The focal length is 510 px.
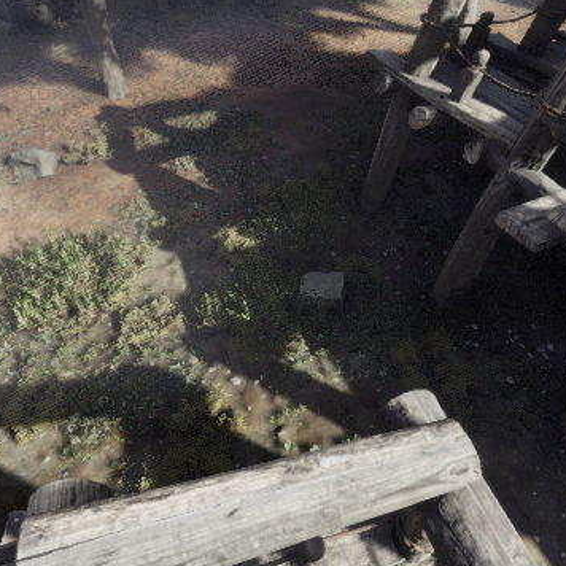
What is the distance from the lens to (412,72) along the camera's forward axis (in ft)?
22.2

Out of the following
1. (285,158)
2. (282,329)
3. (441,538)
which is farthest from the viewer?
(285,158)

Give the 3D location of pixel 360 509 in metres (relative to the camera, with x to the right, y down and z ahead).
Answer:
(0.44, 1.22, 3.04)

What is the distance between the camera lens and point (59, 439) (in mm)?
6612

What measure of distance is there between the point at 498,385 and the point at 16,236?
787cm

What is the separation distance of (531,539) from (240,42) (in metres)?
13.7

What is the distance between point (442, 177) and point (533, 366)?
441 centimetres

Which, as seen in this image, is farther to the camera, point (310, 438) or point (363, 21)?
point (363, 21)

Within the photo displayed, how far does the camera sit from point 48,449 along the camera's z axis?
6546 millimetres

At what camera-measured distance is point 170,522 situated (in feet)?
8.76

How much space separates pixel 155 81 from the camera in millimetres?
12567

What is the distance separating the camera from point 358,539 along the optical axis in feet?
18.1

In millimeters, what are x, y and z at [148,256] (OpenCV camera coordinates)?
(-2113, -490, 8352)

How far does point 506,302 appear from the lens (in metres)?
7.69

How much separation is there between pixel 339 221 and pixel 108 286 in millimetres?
3831

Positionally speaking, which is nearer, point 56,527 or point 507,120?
point 56,527

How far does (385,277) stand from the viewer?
322 inches

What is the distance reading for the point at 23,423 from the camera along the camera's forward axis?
663 centimetres

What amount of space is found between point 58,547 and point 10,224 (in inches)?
308

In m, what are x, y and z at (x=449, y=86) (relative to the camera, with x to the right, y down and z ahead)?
(2.35, -2.77, 6.65)

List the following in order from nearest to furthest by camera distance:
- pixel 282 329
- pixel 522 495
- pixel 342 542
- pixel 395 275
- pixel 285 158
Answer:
1. pixel 342 542
2. pixel 522 495
3. pixel 282 329
4. pixel 395 275
5. pixel 285 158

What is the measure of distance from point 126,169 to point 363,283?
5386 mm

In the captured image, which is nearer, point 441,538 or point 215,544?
point 215,544
